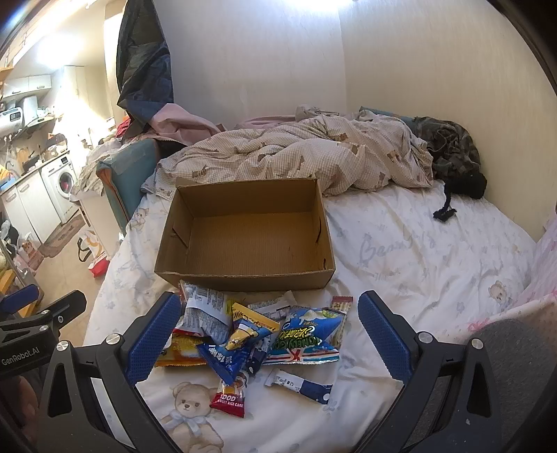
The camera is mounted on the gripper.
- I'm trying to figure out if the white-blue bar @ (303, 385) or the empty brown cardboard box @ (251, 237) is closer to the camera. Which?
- The white-blue bar
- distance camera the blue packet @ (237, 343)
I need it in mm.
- About 236 mm
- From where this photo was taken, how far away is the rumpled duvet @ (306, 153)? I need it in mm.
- About 612 mm
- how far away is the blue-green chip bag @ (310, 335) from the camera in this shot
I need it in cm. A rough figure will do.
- About 23 cm
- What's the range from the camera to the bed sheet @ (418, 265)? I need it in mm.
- About 353 mm
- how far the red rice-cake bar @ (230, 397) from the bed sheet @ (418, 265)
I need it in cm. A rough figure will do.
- About 40 cm
